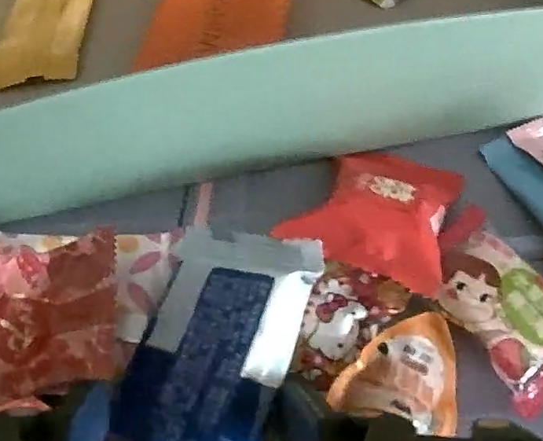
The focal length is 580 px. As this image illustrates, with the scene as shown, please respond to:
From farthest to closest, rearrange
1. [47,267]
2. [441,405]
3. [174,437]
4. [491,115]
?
[491,115]
[47,267]
[441,405]
[174,437]

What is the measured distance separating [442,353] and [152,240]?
92 mm

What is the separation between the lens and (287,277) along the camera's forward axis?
14.9cm

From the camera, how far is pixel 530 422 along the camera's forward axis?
15.8 cm

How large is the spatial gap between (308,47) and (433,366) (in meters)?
0.100

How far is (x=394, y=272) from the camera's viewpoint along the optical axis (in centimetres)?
16.3

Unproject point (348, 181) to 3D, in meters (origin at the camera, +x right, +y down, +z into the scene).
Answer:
(0.025, -0.013, 0.190)

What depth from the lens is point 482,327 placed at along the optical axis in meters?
0.162

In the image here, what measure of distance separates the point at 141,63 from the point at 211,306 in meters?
0.121

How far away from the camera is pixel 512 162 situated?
0.207 metres

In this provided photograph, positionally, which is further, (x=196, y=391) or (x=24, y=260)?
(x=24, y=260)

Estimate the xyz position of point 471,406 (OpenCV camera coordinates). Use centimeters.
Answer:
(6.1, 5.5, 16.3)

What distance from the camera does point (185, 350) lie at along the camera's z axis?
139 mm

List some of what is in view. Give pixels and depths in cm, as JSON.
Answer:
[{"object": "tray", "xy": [247, 136], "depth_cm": 20.0}]

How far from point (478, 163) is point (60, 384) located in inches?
6.47

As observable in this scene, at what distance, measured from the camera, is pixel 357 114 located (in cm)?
20.1

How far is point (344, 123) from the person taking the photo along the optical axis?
20.2 cm

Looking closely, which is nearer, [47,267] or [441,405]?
[441,405]
